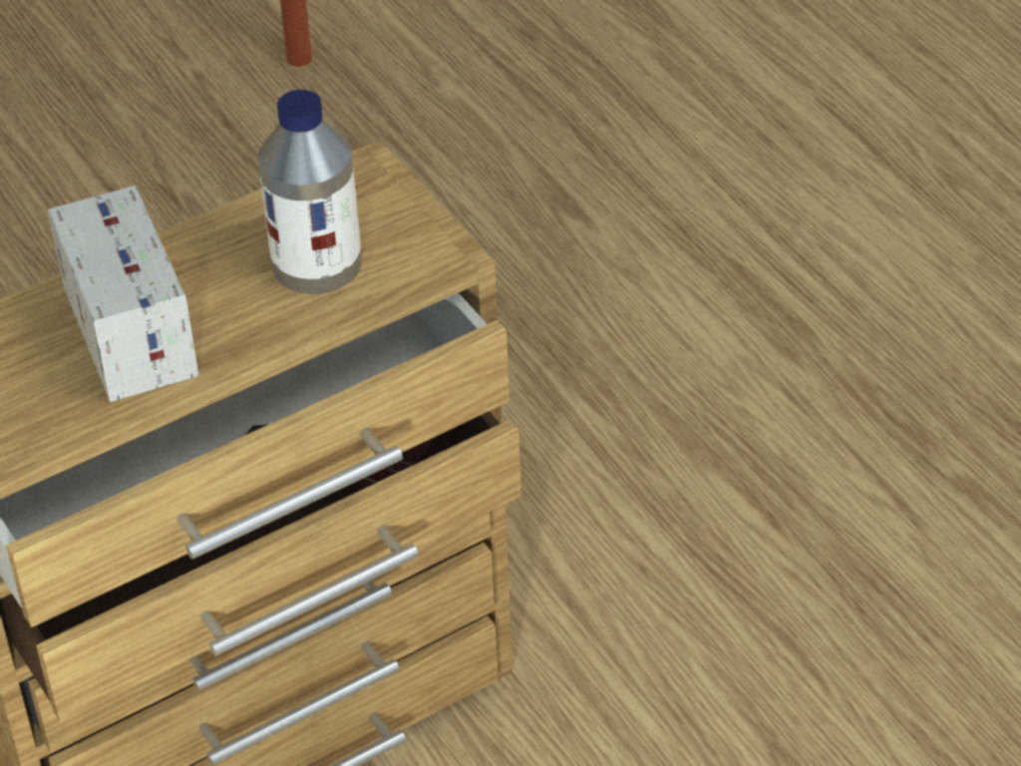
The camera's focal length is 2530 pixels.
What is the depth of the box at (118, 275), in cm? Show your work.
Real size ≈ 14.4 cm
Endpoints: (87, 198), (162, 386)
Size in the image = √((162 - 87)² + (386 - 198)²) = 202 px
Distance from the camera = focal length · real size / size in the image = 2530 · 14.4 / 202 = 180.4 cm
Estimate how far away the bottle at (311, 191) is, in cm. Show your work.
Real size ≈ 6.3 cm
Endpoints: (262, 196), (354, 187)
Size in the image = √((354 - 262)² + (196 - 187)²) = 92 px
Distance from the camera = focal length · real size / size in the image = 2530 · 6.3 / 92 = 173.2 cm
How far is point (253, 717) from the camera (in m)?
1.969
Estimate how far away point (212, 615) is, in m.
1.777
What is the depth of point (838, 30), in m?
2.757
